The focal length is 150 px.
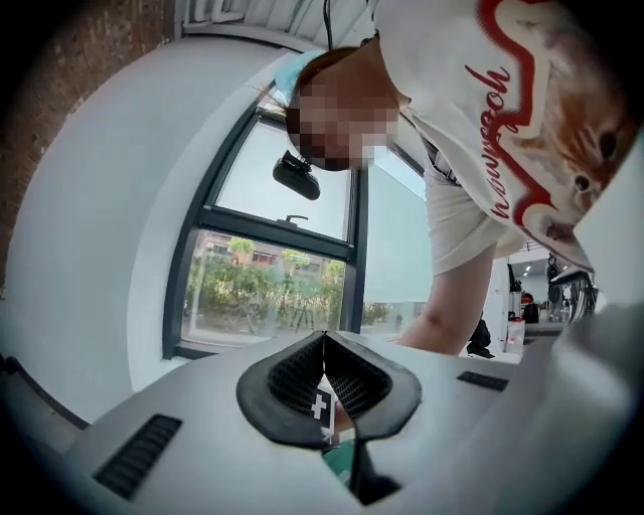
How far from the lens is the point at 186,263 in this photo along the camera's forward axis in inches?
21.45

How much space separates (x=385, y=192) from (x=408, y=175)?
791 millimetres

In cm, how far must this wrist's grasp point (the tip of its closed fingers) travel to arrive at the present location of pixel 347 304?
83.4

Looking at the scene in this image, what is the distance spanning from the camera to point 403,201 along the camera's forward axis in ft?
4.726

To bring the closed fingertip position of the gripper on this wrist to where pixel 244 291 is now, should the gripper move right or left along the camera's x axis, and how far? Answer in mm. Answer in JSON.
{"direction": "left", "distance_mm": 423}

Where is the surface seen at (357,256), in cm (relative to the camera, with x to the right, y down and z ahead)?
(21.2, 0.7, 92.7)

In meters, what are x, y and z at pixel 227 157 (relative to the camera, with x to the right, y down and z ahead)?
(-0.524, -0.541, 0.664)

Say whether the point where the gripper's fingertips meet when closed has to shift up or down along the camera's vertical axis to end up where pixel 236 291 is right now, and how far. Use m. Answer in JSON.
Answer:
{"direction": "down", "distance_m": 0.129}

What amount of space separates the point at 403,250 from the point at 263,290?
1192 millimetres

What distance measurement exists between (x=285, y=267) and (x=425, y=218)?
1745 millimetres

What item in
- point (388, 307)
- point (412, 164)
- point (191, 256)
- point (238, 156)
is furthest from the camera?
point (412, 164)

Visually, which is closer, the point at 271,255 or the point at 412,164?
the point at 271,255

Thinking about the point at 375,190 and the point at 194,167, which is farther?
the point at 375,190

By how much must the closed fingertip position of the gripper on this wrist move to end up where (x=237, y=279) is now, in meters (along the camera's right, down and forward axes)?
(-0.452, 0.067, 0.612)

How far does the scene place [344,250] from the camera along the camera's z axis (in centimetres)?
93.4

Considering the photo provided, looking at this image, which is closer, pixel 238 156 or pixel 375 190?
pixel 238 156

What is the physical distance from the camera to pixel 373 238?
1.124 m

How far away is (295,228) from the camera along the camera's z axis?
2.648 feet

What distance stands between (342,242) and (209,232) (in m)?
0.751

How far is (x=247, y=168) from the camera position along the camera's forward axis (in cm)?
76.3

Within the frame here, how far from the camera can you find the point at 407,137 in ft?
4.771

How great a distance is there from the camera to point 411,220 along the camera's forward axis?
145.1cm

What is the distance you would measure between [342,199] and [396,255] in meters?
0.670

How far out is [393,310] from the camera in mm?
1145

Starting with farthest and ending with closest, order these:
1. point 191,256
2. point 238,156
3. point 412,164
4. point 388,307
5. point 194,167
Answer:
point 412,164 > point 388,307 > point 238,156 > point 191,256 > point 194,167

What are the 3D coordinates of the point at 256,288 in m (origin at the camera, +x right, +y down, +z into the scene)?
(-0.358, 0.171, 0.756)

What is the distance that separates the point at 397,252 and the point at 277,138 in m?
1.314
